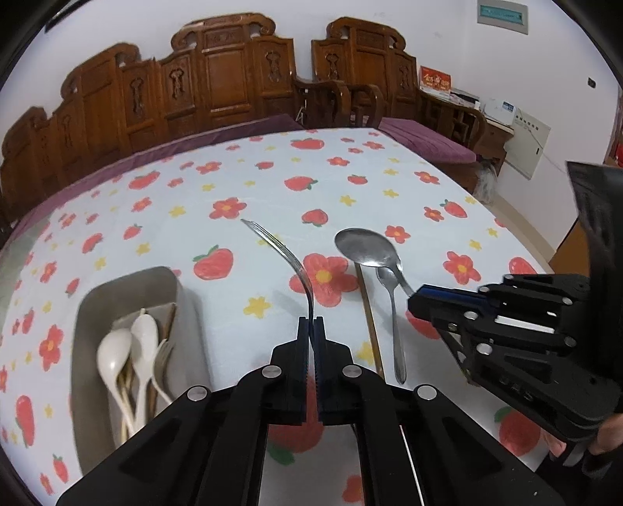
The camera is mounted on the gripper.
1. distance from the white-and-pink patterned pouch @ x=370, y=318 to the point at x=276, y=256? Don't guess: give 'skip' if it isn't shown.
skip
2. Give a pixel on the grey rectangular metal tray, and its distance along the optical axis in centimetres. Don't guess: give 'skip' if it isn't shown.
x=129, y=280, 17.7 centimetres
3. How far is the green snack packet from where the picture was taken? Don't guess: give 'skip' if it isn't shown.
skip
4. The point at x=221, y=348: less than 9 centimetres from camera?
no
